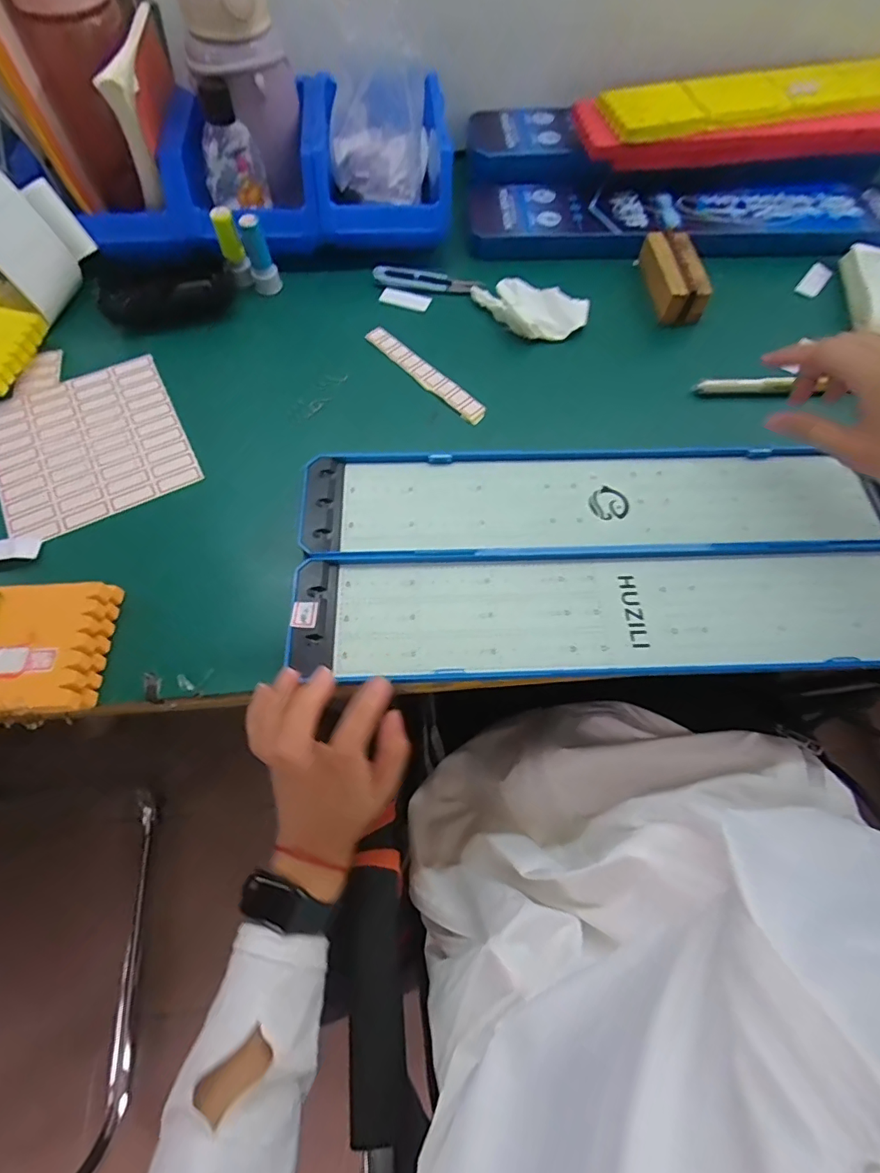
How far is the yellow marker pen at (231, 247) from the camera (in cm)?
45.2
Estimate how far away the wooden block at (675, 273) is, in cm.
46.2
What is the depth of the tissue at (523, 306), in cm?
45.4
